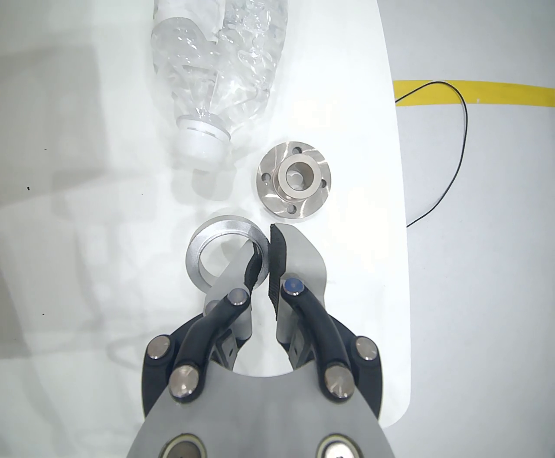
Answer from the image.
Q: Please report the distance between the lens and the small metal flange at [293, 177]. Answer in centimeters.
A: 16.1 cm, roughly.
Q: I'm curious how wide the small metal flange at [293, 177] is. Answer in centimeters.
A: Maybe 5.7 cm.
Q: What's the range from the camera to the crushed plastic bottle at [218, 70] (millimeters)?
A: It's 119 mm away.
